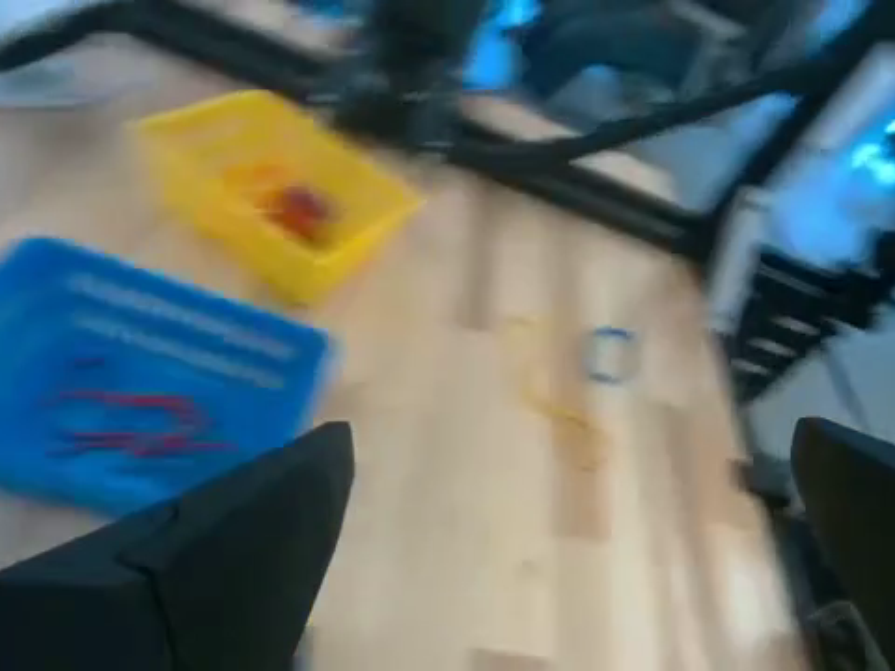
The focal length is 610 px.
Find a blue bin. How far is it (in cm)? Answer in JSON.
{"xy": [68, 323], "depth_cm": 31.5}
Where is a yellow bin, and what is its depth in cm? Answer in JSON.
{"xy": [217, 146], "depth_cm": 42.8}
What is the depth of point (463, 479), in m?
0.373
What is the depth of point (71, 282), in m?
0.303
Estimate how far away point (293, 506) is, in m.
0.084
